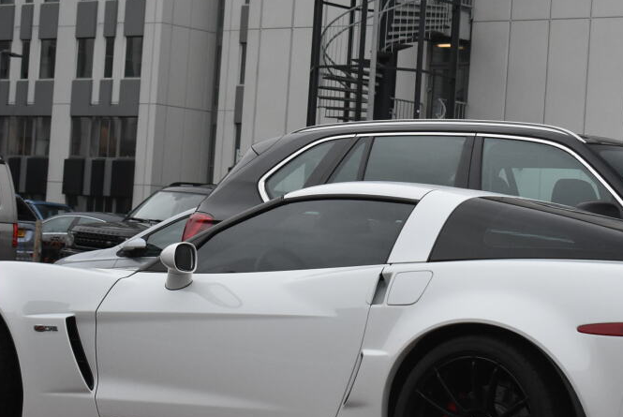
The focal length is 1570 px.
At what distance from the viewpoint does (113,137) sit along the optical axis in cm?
5374

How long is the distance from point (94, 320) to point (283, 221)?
100cm

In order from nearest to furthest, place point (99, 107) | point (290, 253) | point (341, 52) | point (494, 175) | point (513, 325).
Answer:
point (513, 325), point (290, 253), point (494, 175), point (341, 52), point (99, 107)

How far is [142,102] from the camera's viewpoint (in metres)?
52.9

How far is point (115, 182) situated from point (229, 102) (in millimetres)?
6430

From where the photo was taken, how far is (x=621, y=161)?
7.74 meters

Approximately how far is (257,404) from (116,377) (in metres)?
0.83

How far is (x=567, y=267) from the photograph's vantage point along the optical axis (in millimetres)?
5640

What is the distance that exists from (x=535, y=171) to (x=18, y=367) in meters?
2.71

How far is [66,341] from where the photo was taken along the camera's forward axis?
713 centimetres

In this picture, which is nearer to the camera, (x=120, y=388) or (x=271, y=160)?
(x=120, y=388)

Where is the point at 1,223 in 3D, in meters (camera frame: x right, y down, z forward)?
(-3.20, 0.16, 16.40)

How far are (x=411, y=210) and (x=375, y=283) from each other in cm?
38

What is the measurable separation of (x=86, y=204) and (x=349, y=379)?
49408 millimetres

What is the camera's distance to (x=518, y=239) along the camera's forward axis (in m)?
5.95

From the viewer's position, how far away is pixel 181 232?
1135 cm

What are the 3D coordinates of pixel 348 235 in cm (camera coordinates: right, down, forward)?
(15, 11, 651)

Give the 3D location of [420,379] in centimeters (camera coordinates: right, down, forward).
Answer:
(41, 64, 585)

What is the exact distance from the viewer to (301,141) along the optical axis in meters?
8.75

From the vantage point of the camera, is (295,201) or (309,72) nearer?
(295,201)

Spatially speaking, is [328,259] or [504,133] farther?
[504,133]

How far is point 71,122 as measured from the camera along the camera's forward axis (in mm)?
55053

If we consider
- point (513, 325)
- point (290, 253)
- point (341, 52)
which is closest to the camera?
point (513, 325)
